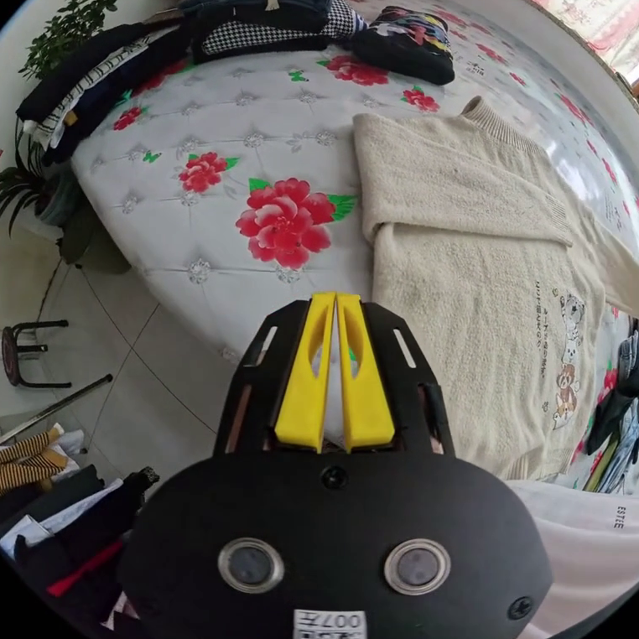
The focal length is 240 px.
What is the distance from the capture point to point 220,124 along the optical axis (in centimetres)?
30.6

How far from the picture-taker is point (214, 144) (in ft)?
0.996

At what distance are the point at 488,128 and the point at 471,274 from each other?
34.2cm

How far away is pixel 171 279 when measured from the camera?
290 mm

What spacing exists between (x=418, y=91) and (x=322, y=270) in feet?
1.539

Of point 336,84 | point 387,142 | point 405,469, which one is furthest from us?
point 336,84

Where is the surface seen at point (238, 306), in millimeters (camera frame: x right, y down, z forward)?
(-102, -15, 288)

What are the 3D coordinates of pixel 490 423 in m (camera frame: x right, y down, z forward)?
(0.253, 0.167, 0.280)

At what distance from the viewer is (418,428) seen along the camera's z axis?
0.063 m

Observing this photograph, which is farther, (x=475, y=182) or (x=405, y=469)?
(x=475, y=182)

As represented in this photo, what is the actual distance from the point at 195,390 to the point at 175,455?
41.6 centimetres

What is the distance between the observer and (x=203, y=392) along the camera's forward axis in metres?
1.050

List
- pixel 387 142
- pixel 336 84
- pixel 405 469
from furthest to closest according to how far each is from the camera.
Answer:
pixel 336 84, pixel 387 142, pixel 405 469

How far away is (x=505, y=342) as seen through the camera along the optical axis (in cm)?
28.3

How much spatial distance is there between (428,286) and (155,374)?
130.3 cm

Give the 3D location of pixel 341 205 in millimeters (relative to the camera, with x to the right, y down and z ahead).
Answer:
(29, -157, 301)

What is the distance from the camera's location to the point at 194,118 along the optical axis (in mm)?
306

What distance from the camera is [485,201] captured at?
11.31 inches

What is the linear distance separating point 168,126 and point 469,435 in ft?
2.455

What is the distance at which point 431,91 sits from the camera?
32.6 cm

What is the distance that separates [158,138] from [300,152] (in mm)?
289

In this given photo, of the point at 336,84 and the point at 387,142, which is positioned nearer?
the point at 387,142
